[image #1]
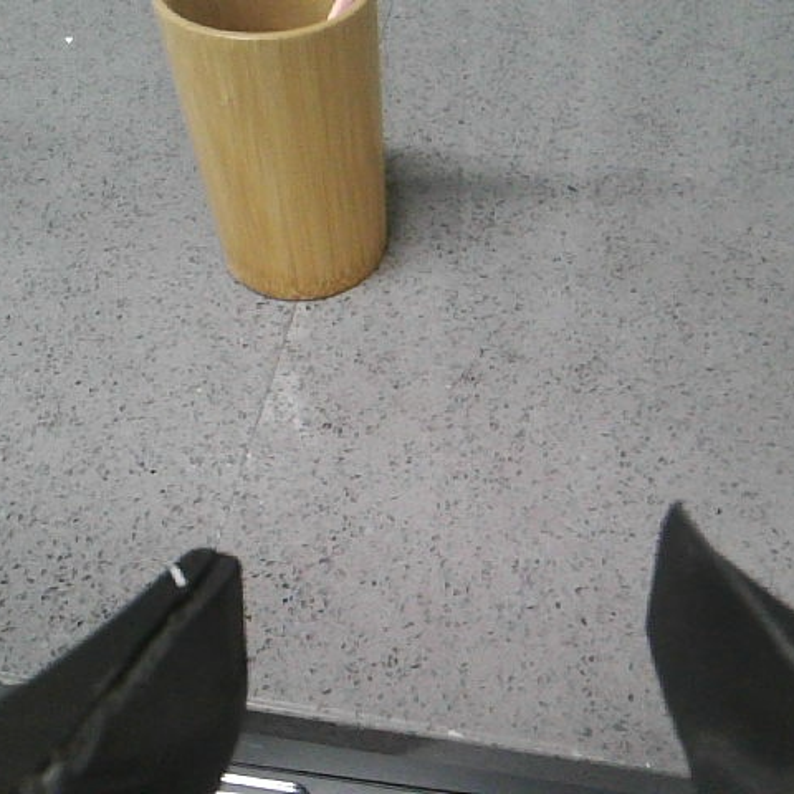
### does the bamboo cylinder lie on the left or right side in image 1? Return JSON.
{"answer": "left"}

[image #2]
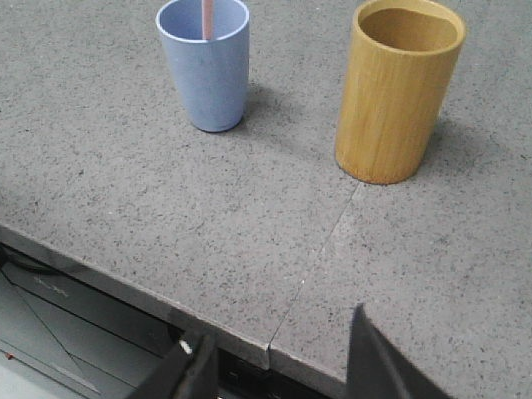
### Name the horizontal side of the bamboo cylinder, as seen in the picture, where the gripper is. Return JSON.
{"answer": "left"}

